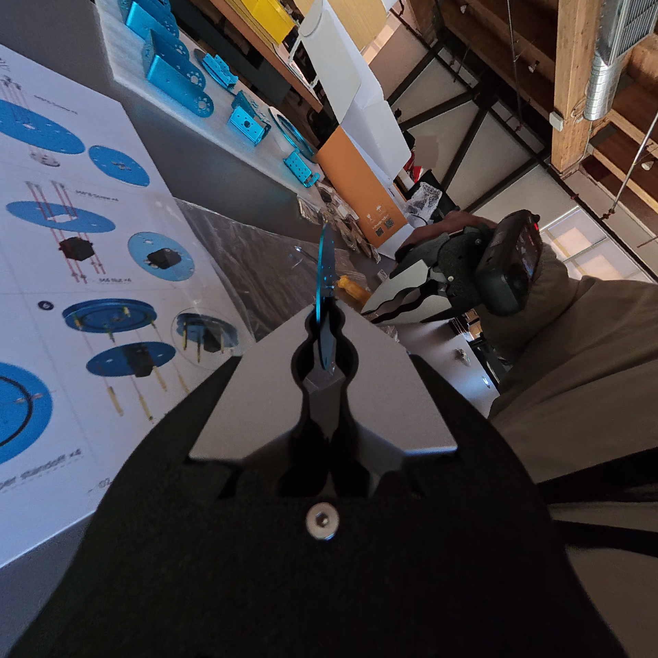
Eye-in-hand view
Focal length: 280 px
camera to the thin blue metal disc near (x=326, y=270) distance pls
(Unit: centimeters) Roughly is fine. About 13 cm
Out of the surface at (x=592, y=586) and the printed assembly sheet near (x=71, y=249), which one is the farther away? The surface at (x=592, y=586)
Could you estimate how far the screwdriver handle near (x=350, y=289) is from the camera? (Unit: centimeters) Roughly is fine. About 36 cm
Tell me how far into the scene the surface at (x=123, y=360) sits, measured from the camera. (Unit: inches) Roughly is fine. About 5 in
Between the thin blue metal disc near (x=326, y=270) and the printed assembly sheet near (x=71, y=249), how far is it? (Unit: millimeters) About 133 mm
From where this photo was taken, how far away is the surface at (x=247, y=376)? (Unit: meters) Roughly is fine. About 0.09 m
